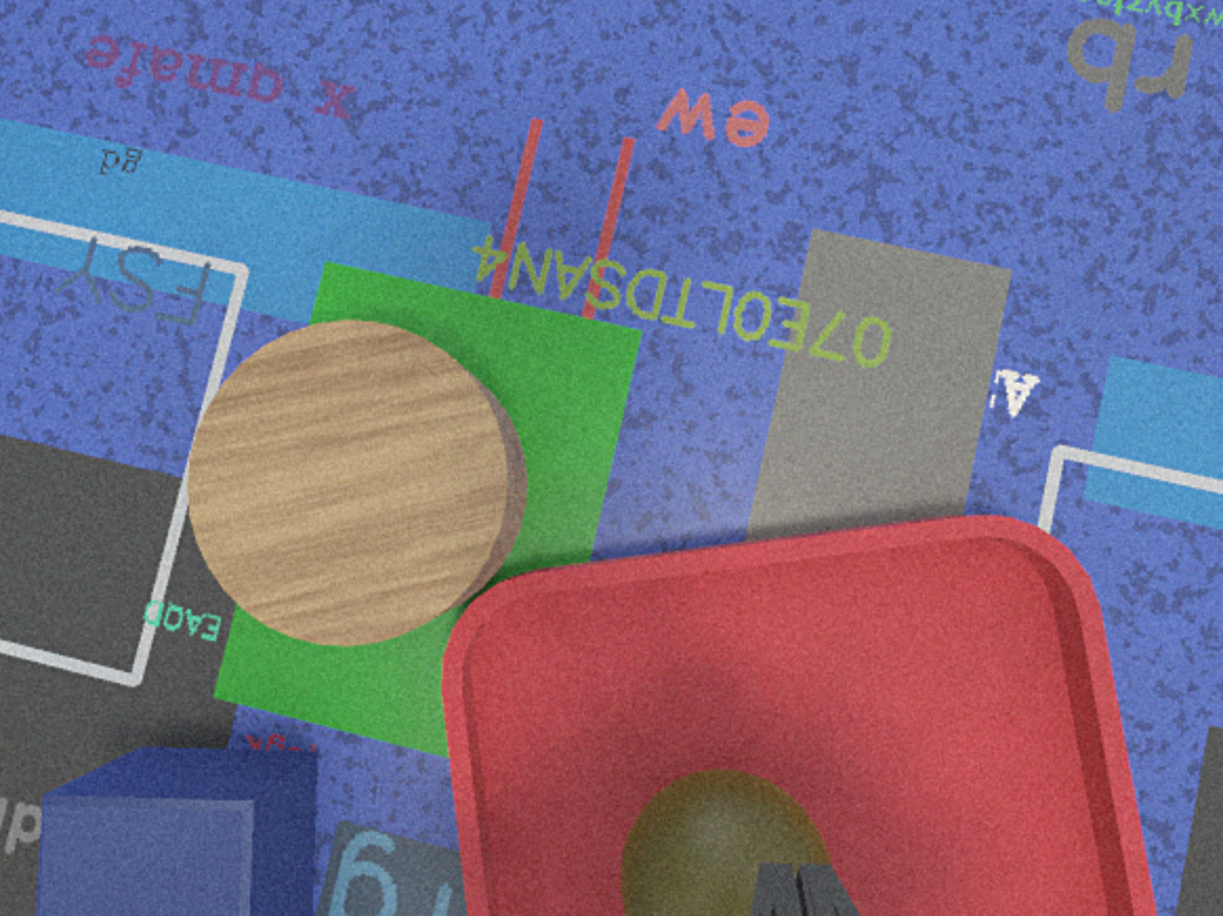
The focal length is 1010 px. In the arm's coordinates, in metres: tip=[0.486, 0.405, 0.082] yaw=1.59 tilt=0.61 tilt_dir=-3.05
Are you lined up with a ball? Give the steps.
Ball: at (713, 845)
Spot straight below the gripper: (736, 779)
Error right in the picture ≈ -0.005 m
Error up in the picture ≈ -0.008 m
Picture right, in the arm's axes = (cos(yaw), sin(yaw)) = (cos(1.59), sin(1.59)) = (-0.019, 1.000)
Picture up, in the arm's axes = (-sin(yaw), cos(yaw)) = (-1.000, -0.019)
Move = error right · picture right + error up · picture up = -0.005 · (-0.019, 1.000) + (-0.008) · (-1.000, -0.019) = (0.008, -0.005) m
Goal = tip + move = (0.486, 0.405) + (0.008, -0.005) = (0.494, 0.400) m
Distance to move = √(0.008² + (-0.005)²) = 0.009 m
Lined up (within 0.02 m)? 0.009 < 0.02, so yes
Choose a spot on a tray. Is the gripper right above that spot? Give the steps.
Tray: at (816, 694)
Spot straight below the gripper: (736, 779)
Error right in the picture ≈ 0.019 m
Error up in the picture ≈ 0.013 m
Picture right, in the arm's axes = (cos(yaw), sin(yaw)) = (cos(1.59), sin(1.59)) = (-0.019, 1.000)
Picture up, in the arm's axes = (-sin(yaw), cos(yaw)) = (-1.000, -0.019)
Move = error right · picture right + error up · picture up = 0.019 · (-0.019, 1.000) + 0.013 · (-1.000, -0.019) = (-0.013, 0.019) m
Goal = tip + move = (0.486, 0.405) + (-0.013, 0.019) = (0.473, 0.424) m
Distance to move = √((-0.013)² + 0.019²) = 0.023 m
Lined up (within 0.02 m)? 0.023 ≥ 0.02, so no
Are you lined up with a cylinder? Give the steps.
Cylinder: at (354, 484)
Spot straight below the gripper: (736, 779)
Error right in the picture ≈ -0.072 m
Error up in the picture ≈ 0.053 m
Picture right, in the arm's axes = (cos(yaw), sin(yaw)) = (cos(1.59), sin(1.59)) = (-0.019, 1.000)
Picture up, in the arm's axes = (-sin(yaw), cos(yaw)) = (-1.000, -0.019)
Move = error right · picture right + error up · picture up = -0.072 · (-0.019, 1.000) + 0.053 · (-1.000, -0.019) = (-0.052, -0.073) m
Goal = tip + move = (0.486, 0.405) + (-0.052, -0.073) = (0.434, 0.332) m
Distance to move = √((-0.052)² + (-0.073)²) = 0.090 m
Lined up (within 0.02 m)? 0.090 ≥ 0.02, so no
